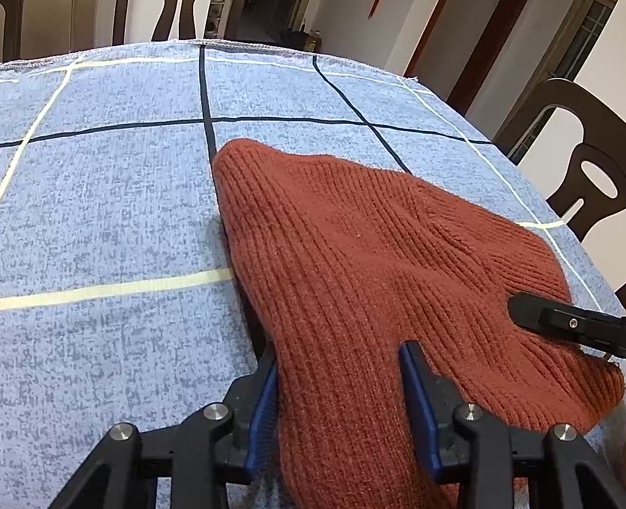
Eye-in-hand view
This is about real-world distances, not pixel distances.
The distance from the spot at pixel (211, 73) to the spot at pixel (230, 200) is 244 mm.
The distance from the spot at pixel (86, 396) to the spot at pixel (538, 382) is 201 mm.
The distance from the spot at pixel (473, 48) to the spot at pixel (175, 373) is 3295 mm.
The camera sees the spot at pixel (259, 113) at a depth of 276 mm.
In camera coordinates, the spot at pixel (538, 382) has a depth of 120 mm.
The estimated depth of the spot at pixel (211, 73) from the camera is 313 mm.
